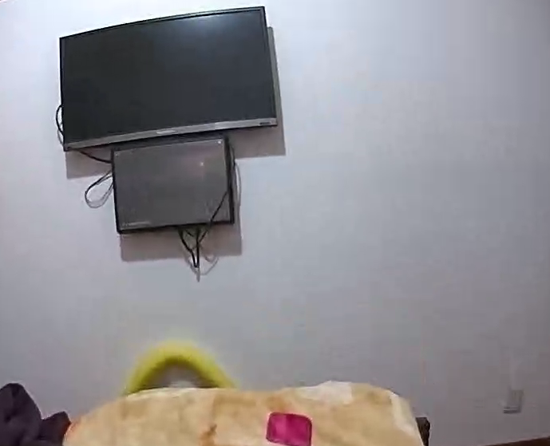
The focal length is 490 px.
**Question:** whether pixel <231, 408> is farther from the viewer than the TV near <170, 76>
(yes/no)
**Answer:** No.

